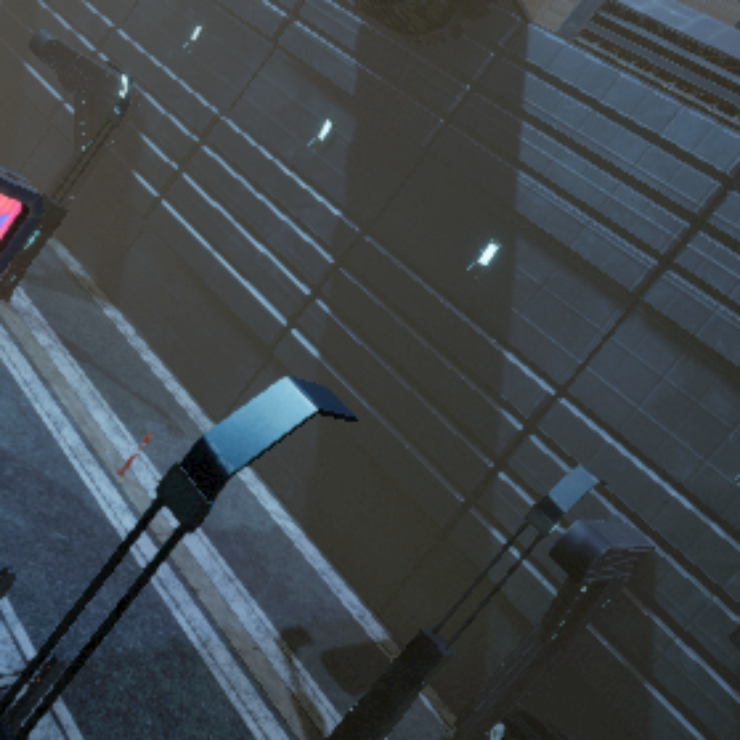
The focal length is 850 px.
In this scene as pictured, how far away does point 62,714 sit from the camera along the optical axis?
10132mm

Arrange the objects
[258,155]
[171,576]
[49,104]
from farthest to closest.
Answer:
[49,104] → [258,155] → [171,576]

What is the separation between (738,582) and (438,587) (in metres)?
5.56

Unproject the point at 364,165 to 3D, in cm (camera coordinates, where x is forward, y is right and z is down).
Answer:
(2012, -15, -499)

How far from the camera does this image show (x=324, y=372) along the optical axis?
1942 centimetres

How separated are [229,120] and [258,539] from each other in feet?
37.2

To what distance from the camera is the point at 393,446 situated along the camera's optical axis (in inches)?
721

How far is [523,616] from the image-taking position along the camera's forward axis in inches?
651

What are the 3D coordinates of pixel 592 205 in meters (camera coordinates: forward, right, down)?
(17.11, 4.49, -3.39)

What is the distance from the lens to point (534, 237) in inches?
702

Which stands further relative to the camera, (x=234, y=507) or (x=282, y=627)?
(x=234, y=507)

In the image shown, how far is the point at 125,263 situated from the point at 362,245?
7.62 meters

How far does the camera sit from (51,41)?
2078 centimetres

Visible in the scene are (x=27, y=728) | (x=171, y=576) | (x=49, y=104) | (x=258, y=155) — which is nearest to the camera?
(x=27, y=728)

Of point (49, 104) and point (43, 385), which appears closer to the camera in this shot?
point (43, 385)

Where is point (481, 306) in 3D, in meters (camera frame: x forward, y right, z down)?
(18.12, 2.35, -1.42)

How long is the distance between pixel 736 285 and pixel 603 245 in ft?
8.40

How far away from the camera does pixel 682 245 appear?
54.2ft

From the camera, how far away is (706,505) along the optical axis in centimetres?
1553

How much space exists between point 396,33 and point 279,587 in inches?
490

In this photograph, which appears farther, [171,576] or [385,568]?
[385,568]

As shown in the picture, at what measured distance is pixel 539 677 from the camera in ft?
52.5

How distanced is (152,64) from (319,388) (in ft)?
69.1
